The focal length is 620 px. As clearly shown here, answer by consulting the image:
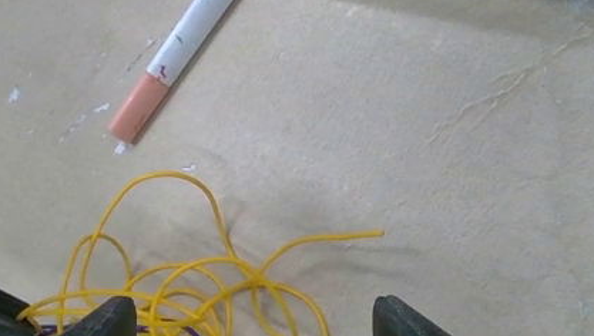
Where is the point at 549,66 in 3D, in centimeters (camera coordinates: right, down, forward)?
(8.5, -3.4, 21.9)

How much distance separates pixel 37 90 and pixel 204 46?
9.1cm

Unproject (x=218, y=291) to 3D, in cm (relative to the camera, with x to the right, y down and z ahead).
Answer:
(-3.1, 4.9, 24.2)

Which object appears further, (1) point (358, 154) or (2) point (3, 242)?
(2) point (3, 242)

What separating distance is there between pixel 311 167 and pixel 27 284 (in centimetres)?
14.5

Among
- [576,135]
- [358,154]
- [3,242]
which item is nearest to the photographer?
[576,135]

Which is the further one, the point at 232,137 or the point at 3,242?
the point at 3,242

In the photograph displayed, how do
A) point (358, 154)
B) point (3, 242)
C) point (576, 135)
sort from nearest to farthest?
1. point (576, 135)
2. point (358, 154)
3. point (3, 242)

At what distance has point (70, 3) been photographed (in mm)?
299

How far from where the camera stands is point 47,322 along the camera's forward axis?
265 millimetres

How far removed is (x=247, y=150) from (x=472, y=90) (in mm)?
87

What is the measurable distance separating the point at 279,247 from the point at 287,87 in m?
0.06

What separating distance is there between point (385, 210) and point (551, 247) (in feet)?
0.19

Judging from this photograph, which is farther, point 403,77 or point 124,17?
point 124,17

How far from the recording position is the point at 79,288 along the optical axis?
26.4cm

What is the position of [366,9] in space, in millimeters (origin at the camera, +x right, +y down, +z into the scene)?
(26, -60, 246)

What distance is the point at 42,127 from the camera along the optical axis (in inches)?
11.45

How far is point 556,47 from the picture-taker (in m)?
0.22

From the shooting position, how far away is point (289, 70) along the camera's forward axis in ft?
0.83

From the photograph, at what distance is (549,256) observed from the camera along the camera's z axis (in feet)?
0.67

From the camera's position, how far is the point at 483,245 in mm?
213

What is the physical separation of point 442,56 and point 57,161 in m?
0.17

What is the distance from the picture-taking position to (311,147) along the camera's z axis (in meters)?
0.24
